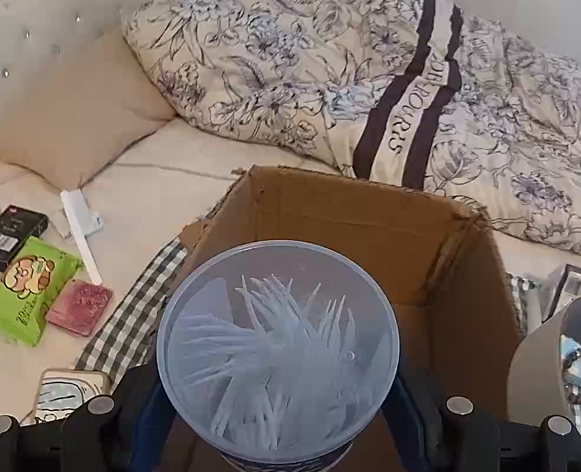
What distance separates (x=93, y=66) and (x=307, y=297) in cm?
81.4

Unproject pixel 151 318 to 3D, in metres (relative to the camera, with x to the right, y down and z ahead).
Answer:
(-0.147, 0.087, 0.362)

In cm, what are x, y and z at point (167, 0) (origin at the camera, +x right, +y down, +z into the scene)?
(-26.4, -51.8, 64.7)

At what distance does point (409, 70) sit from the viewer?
686mm

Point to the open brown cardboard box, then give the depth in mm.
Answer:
[465, 304], 293 mm

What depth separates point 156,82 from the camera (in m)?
0.682

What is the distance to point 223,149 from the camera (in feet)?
2.150

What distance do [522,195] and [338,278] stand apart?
52.9 centimetres

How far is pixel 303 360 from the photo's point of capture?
0.083 m

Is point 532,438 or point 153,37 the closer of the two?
point 532,438

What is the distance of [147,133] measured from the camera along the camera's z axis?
690 millimetres

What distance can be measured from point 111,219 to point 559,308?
0.624 m

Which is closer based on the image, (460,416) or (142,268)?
(460,416)

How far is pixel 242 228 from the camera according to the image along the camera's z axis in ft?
1.036

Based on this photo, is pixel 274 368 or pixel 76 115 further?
pixel 76 115

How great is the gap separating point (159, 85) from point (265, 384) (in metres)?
0.750

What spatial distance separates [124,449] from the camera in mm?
62

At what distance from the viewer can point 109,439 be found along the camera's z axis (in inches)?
2.54
